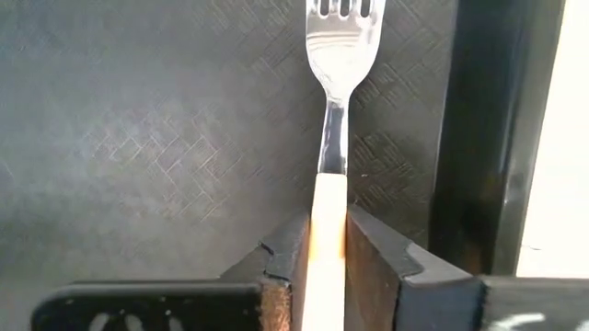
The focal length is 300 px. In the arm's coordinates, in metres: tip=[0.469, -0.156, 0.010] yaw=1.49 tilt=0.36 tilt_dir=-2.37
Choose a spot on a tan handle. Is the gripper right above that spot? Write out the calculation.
Tan handle: at (326, 268)
Spot straight below the gripper: (328, 216)
Error right in the picture: about 0.002 m
Error up in the picture: about -0.014 m
Picture right, in the arm's axes = (cos(yaw), sin(yaw)) = (cos(1.49), sin(1.49)) = (0.081, 0.997)
Picture up, in the arm's axes = (-sin(yaw), cos(yaw)) = (-0.997, 0.081)
Move = error right * picture right + error up * picture up = 0.002 * (0.081, 0.997) + (-0.014) * (-0.997, 0.081) = (0.014, 0.001) m
Target = tip + move = (0.469, -0.156) + (0.014, 0.001) = (0.483, -0.155) m
Distance to move = sqrt(0.014^2 + 0.001^2) = 0.014 m
Lined up (within 0.02 m)? 0.014 < 0.02, so yes
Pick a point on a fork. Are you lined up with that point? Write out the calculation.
Fork: at (342, 36)
Spot straight below the gripper: (328, 216)
Error right in the picture: about 0.004 m
Error up in the picture: about 0.062 m
Picture right, in the arm's axes = (cos(yaw), sin(yaw)) = (cos(1.49), sin(1.49)) = (0.081, 0.997)
Picture up, in the arm's axes = (-sin(yaw), cos(yaw)) = (-0.997, 0.081)
Move = error right * picture right + error up * picture up = 0.004 * (0.081, 0.997) + 0.062 * (-0.997, 0.081) = (-0.061, 0.009) m
Target = tip + move = (0.469, -0.156) + (-0.061, 0.009) = (0.408, -0.147) m
Distance to move = sqrt((-0.061)^2 + 0.009^2) = 0.062 m
Lined up (within 0.02 m)? 0.062 >= 0.02, so no
